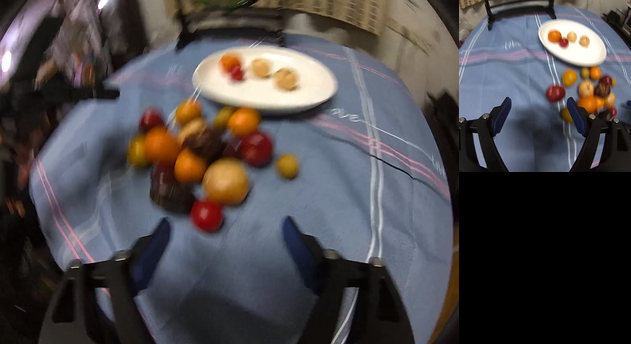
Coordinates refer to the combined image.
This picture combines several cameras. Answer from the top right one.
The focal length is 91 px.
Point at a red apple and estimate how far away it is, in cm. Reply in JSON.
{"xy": [555, 93], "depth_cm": 17.6}
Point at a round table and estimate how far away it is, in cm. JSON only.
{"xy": [494, 68], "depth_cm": 23.8}
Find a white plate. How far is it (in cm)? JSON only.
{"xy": [590, 57], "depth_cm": 26.9}
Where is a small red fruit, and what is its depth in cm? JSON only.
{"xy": [563, 42], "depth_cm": 26.8}
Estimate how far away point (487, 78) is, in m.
0.223
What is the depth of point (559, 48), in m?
0.284
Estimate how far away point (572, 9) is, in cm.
50.3
